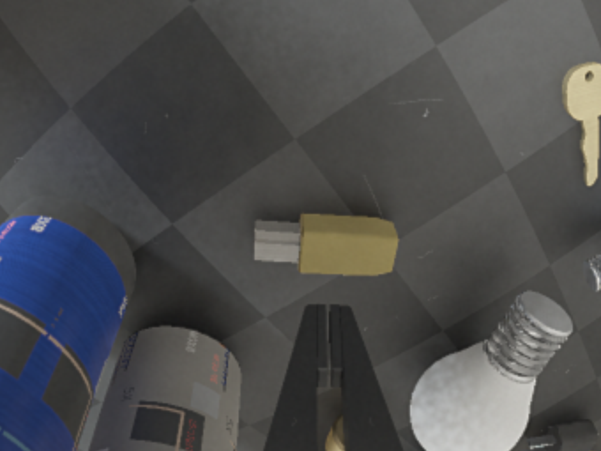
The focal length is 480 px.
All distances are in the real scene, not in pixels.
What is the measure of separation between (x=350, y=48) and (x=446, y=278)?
0.316 feet

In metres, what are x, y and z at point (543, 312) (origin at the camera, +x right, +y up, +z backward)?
(0.088, -0.033, -0.157)

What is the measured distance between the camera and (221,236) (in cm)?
16.7

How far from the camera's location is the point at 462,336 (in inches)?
7.79

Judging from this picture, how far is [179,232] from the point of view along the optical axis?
0.166 meters

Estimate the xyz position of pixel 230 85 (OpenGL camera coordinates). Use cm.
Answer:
(-2.1, 4.2, -13.9)

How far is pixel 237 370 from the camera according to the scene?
0.624 feet

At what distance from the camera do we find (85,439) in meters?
0.236

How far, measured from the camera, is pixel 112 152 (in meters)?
0.149

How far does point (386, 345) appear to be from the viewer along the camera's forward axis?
0.198m

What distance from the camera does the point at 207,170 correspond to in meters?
0.154
